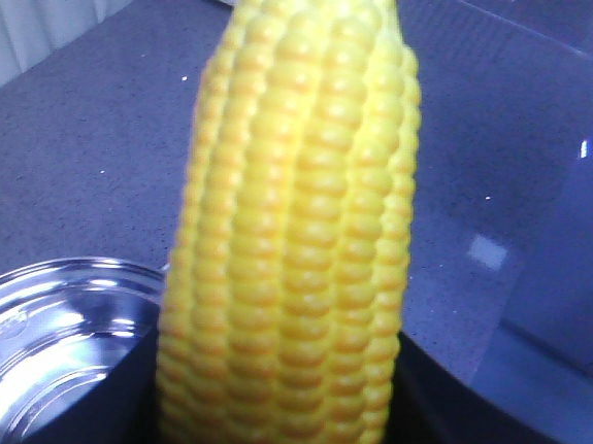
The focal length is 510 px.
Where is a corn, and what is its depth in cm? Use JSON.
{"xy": [277, 345], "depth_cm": 8.3}
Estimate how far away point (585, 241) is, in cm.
99.7
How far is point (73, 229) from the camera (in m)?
0.531
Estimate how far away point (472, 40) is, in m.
0.759
